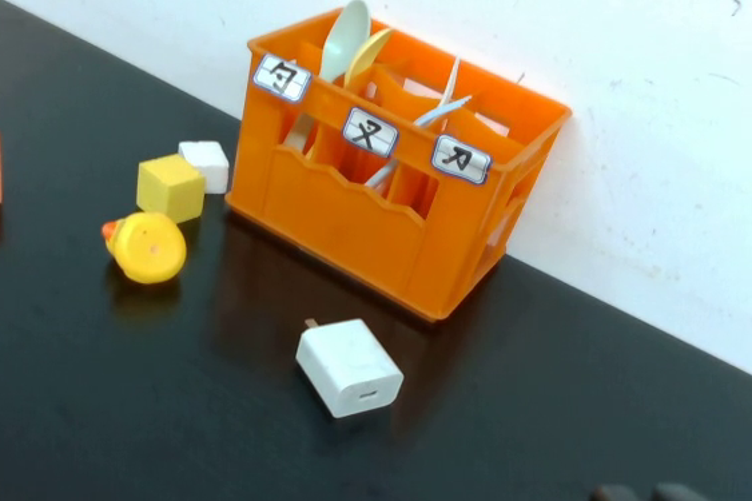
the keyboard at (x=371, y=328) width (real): not in the image
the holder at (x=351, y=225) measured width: 222 mm
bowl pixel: not in frame
